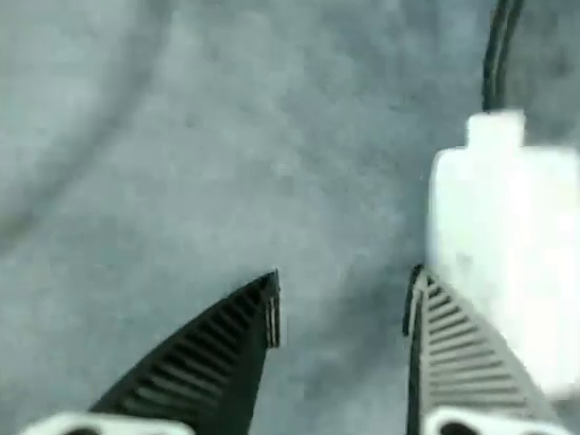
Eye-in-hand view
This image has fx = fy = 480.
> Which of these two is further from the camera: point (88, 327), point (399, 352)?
point (88, 327)
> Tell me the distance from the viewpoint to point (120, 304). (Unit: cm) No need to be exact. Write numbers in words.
fourteen centimetres
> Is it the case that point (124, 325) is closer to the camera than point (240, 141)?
no
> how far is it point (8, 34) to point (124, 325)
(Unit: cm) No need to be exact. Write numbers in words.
nine centimetres
